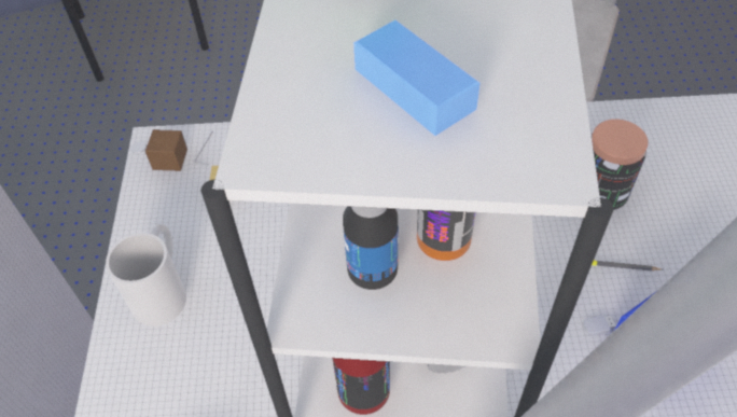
How far away does the block located at <416, 77> sit from the point where this was shot in centimeters? A rough figure will do.
=> 46
From where this photo was taken, how far away is the pencil located at <625, 265> in centimeters? A rough figure will do.
=> 90
Which is the more distant of pixel <675, 178> and pixel <129, 301>?
=> pixel <675, 178>
depth of the jar located at <617, 158>
Answer in centimeters. A rough figure will do.
=> 88
From where the camera stands, is pixel <355, 253> or pixel <708, 55> closer?
=> pixel <355, 253>
Give me the depth of pixel <555, 107>. Answer in centimeters. A rough figure will do.
=> 47
